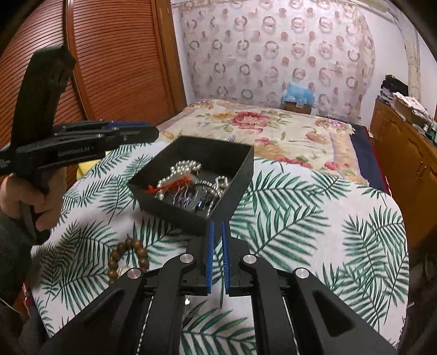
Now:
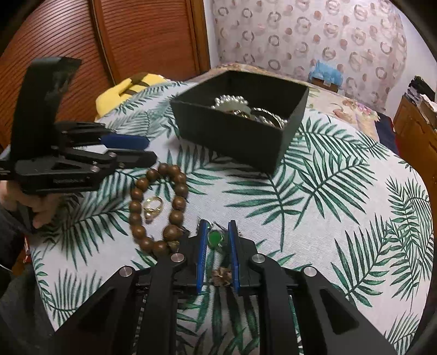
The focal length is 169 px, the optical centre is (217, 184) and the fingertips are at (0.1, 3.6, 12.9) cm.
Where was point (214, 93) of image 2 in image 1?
[171, 159]
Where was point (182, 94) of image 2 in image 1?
[142, 168]
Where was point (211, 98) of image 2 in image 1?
[168, 166]
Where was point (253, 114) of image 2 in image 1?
[198, 185]
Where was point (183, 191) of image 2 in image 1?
[144, 264]
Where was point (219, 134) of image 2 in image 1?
[167, 214]
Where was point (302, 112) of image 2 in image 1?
[246, 173]
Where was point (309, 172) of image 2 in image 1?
[251, 236]
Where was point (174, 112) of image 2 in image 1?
[133, 191]
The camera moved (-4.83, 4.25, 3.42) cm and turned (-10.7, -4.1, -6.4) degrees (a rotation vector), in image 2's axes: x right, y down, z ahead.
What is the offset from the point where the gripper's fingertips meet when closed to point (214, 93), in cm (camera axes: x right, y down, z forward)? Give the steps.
Match in image 1: (171, 159)
Lens distortion: too large to triangulate
Depth ≈ 21.8 cm
Right of the camera ≈ -0.4 cm
Down from the camera ≈ -13.1 cm
From the fingertips = (right, down, depth) − fingertips = (-0.4, -13.1, 21.8) − (0.1, 3.6, 12.9) = (-0.5, -16.7, 8.9) cm
Would the fingertips close on that exact spot? no
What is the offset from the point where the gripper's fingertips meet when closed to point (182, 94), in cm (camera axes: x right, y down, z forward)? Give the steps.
Match in image 1: (142, 168)
Lens distortion: too large to triangulate
Depth ≈ 17.4 cm
Right of the camera ≈ -4.1 cm
Down from the camera ≈ -10.5 cm
From the fingertips = (right, down, depth) − fingertips = (-4.1, -10.5, 17.4) − (0.1, 3.6, 12.9) = (-4.2, -14.1, 4.5) cm
Would the fingertips close on that exact spot? no
